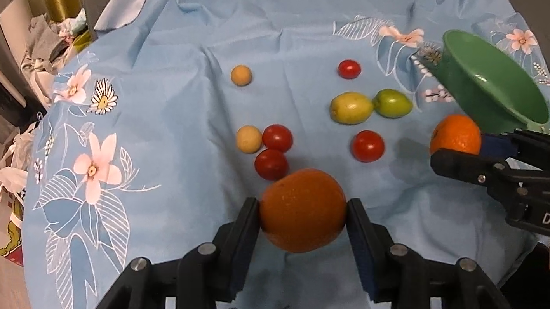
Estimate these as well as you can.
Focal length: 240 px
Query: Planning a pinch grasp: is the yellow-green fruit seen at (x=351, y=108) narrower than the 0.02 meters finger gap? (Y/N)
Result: N.
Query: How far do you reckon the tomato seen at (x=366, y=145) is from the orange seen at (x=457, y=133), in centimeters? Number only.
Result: 9.4
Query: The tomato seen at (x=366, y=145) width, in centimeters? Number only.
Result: 3.2
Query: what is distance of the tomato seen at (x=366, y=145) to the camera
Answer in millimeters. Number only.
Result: 216
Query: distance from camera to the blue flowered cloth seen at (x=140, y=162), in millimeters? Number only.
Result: 203
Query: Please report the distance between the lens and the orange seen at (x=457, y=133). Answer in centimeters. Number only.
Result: 13.2
